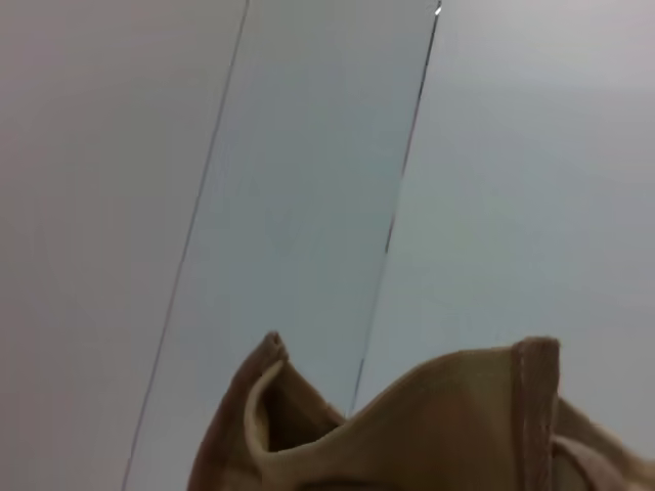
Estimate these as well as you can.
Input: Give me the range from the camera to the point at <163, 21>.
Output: 590 millimetres
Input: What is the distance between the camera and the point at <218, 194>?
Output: 676 millimetres
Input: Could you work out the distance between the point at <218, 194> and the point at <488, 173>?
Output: 472 millimetres
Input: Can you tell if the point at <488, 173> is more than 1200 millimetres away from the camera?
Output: no
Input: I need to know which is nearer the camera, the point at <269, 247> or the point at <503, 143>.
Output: the point at <269, 247>
